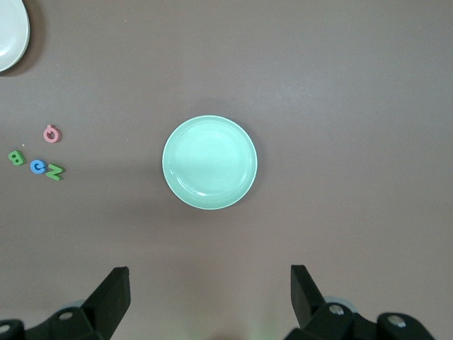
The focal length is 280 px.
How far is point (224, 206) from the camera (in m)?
0.586
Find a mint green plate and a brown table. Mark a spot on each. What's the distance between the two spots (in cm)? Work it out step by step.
Mint green plate: pixel (209, 162), depth ≈ 59.2 cm
Brown table: pixel (340, 85), depth ≈ 55.9 cm
Offset in the image plane ≈ 31.3 cm
Depth offset = 59.2 - 55.9 = 3.3 cm
Total distance = √(offset in the image plane² + depth offset²) = √(31.3² + 3.3²) = 31.5 cm
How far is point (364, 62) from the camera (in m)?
0.549
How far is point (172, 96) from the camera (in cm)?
57.6
